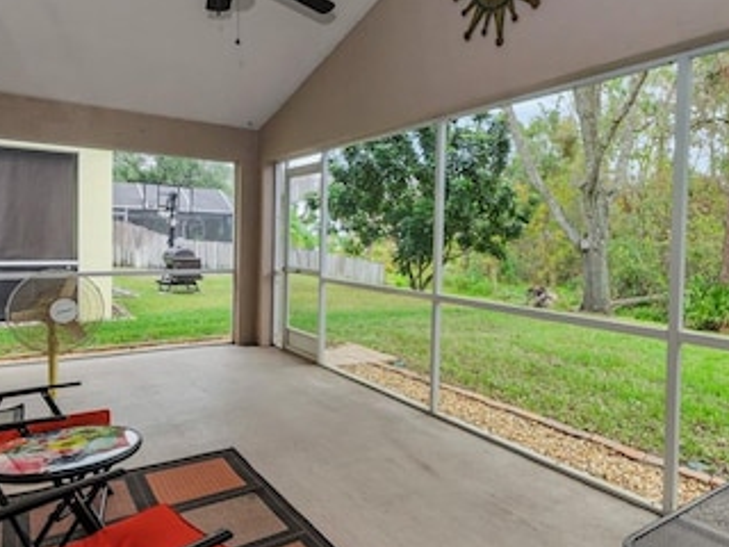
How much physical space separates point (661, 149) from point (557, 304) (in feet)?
3.82

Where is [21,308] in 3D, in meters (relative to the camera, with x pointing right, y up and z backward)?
(-2.19, -0.21, -4.08)

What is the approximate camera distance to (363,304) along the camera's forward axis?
5.44 m

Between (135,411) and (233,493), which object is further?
(135,411)

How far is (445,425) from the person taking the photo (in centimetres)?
402

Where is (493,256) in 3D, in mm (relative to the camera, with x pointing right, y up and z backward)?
(987, 132, -3932)

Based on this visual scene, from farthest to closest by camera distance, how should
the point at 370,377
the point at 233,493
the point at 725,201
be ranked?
the point at 370,377
the point at 233,493
the point at 725,201

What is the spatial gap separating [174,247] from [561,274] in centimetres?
584

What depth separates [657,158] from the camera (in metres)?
2.85

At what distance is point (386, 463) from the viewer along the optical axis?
3.34 metres

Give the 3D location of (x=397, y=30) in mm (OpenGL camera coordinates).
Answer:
(300, 1947, -4276)

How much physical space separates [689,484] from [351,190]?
392 cm

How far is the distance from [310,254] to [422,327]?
69.8 inches

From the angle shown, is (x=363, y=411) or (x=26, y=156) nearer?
(x=363, y=411)

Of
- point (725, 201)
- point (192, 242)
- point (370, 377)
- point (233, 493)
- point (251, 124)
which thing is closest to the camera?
point (725, 201)

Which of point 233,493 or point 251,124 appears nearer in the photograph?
point 233,493

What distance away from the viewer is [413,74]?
4.09 m

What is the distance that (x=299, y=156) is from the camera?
20.2ft

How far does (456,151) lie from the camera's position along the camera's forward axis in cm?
418

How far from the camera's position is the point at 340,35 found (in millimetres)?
4962

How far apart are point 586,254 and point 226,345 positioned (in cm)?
471

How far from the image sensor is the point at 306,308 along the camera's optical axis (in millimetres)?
6330

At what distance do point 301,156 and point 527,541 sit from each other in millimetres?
4691
